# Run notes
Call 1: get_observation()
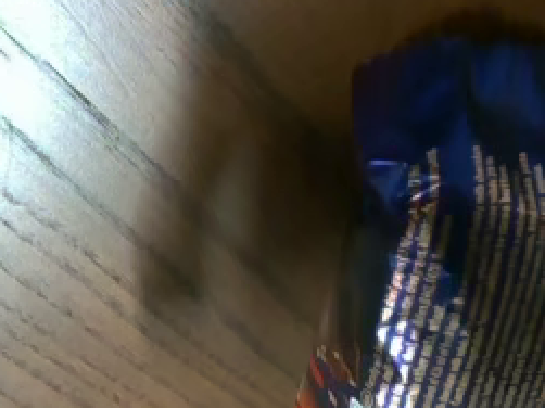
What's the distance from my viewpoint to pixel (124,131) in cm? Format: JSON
{"value_cm": 10.8}
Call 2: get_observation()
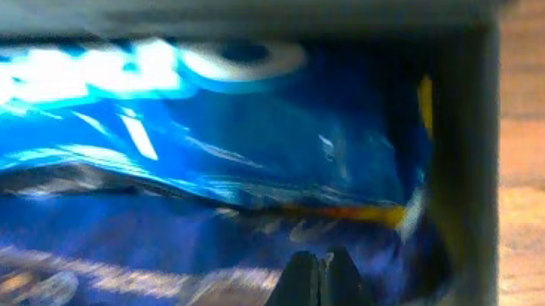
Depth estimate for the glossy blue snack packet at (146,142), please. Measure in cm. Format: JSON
{"value_cm": 11.6}
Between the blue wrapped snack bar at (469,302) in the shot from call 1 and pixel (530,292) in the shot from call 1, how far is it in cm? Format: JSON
{"value_cm": 0.9}
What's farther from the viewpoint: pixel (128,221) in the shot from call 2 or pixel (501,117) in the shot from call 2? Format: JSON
{"value": "pixel (501,117) in the shot from call 2"}
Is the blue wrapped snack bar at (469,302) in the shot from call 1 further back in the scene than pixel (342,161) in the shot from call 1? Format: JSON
{"value": false}
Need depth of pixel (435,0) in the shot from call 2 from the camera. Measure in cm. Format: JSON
{"value_cm": 8.1}
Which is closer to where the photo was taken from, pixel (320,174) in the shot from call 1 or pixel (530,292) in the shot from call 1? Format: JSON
{"value": "pixel (530,292) in the shot from call 1"}
